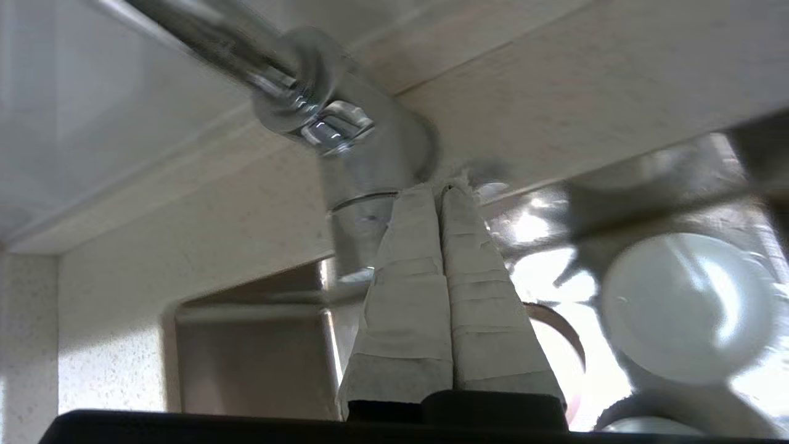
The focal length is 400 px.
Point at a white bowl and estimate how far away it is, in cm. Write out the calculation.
Position in the image: (684, 308)
Endpoints: (642, 368), (733, 246)
Apparent size = √((733 - 642)² + (368 - 246)²) = 152 px
Actual size ≈ 13.3 cm
Depth = focal length × actual size / apparent size = 400 × 13.3 / 152 = 35.0 cm
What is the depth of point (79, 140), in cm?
30.3
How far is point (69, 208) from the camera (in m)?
0.381
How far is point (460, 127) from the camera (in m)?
0.255
